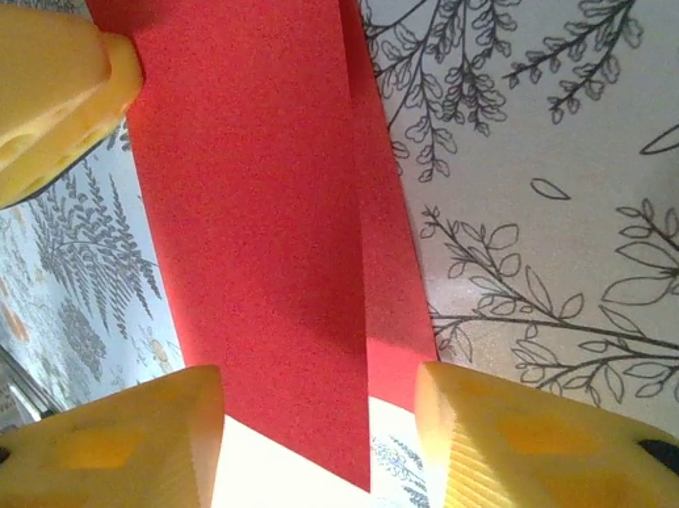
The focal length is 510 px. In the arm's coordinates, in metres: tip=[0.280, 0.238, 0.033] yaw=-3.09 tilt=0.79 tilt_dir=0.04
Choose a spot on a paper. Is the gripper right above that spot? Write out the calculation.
Paper: pixel (246, 141)
Spot straight below the gripper: (392, 331)
Error right in the picture: about -0.041 m
Error up in the picture: about 0.032 m
Picture right, in the arm's axes = (cos(yaw), sin(yaw)) = (cos(-3.09), sin(-3.09)) = (-0.999, -0.052)
Picture up, in the arm's axes = (-sin(yaw), cos(yaw)) = (0.052, -0.999)
Move = error right * picture right + error up * picture up = -0.041 * (-0.999, -0.052) + 0.032 * (0.052, -0.999) = (0.043, -0.030) m
Goal = tip + move = (0.280, 0.238) + (0.043, -0.030) = (0.323, 0.208) m
Distance to move = sqrt(0.043^2 + (-0.030)^2) = 0.052 m
Lined up (within 0.02 m)? 0.052 >= 0.02, so no
